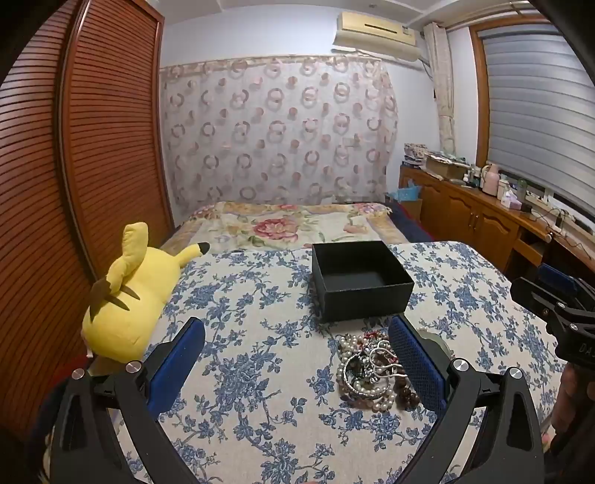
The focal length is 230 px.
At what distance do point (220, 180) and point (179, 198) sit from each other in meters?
0.502

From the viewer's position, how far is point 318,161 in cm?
206.8

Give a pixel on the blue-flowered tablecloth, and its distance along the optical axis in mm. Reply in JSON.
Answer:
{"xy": [260, 357], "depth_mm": 255}

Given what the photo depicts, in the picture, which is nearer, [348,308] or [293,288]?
[348,308]

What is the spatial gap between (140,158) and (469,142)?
8.169 ft

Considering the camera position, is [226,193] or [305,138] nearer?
[305,138]

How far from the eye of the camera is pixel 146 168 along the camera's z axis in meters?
0.949

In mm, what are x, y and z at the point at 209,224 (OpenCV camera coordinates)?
(-504, -164, 1240)

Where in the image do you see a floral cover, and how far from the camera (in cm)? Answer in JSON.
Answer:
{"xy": [290, 226], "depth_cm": 128.1}

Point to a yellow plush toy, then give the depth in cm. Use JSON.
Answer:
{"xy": [129, 301], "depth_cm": 45.7}

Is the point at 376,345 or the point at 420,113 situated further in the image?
the point at 420,113

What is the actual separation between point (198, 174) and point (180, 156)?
27.7 centimetres

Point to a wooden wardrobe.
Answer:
(74, 167)

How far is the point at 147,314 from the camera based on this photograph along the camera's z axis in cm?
47.6

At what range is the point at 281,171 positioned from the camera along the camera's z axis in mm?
2088

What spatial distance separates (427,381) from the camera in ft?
0.213

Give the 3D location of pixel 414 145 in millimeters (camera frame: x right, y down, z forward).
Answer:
(1217, -1124, 1973)

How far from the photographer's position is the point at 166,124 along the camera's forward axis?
1699mm

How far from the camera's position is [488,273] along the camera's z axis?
0.374m

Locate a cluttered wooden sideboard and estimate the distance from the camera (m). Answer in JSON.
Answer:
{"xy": [483, 209], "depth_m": 1.125}

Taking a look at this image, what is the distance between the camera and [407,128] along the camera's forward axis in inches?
76.27

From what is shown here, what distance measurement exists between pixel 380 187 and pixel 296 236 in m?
1.473
